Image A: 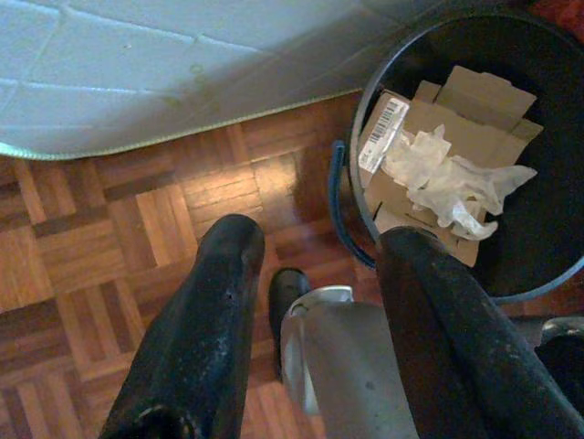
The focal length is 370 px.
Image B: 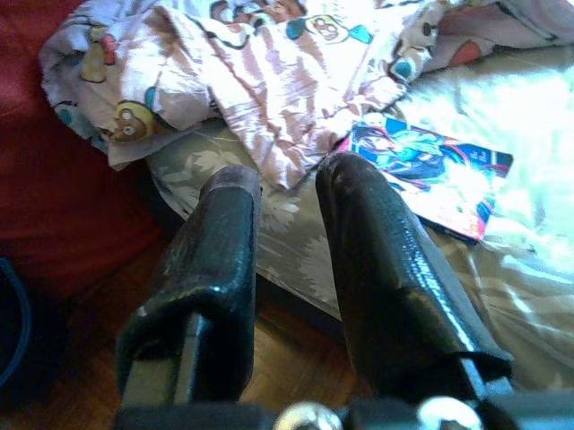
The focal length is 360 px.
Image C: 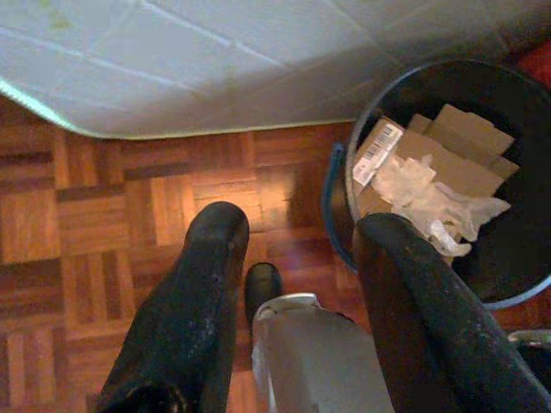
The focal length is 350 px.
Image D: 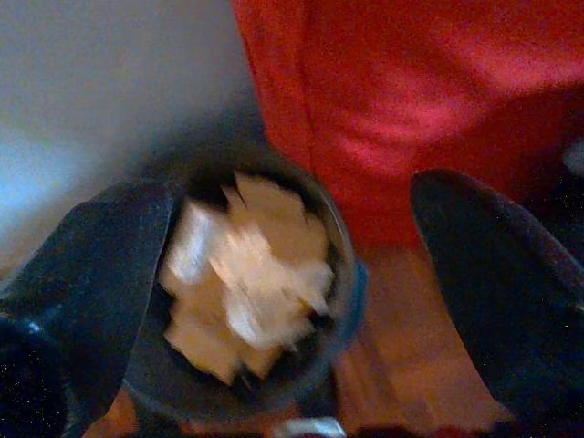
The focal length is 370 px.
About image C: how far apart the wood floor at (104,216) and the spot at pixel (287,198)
0.325 metres
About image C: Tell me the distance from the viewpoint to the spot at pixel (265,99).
0.499 metres
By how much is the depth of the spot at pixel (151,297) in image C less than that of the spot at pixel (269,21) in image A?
0.236 metres
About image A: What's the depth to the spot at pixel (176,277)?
0.604 metres
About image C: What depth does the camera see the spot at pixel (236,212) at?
0.099 metres
